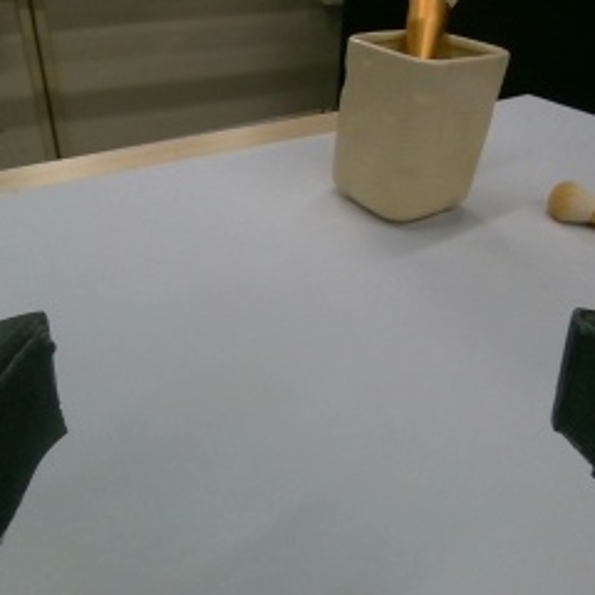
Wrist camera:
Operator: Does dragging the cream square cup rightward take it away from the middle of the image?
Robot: Yes.
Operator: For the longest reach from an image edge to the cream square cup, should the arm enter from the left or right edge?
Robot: Left.
